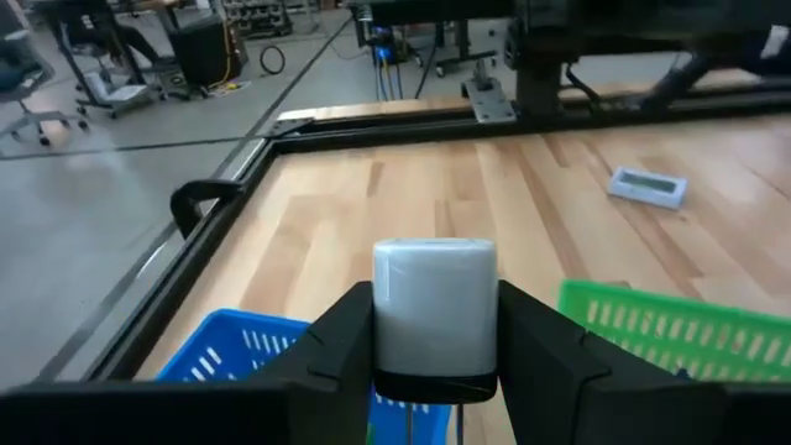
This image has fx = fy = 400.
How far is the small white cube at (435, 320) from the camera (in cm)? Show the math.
Real span ~ 3.5 cm
Edges: (435, 239), (435, 403)
Apparent span = 403 - 239 = 164 px
Distance = focal length * real span / apparent span = 400 * 3.5 / 164 = 8.5 cm
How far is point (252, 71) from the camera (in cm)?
415.4
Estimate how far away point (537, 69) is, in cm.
48.9
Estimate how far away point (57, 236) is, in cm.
209.4
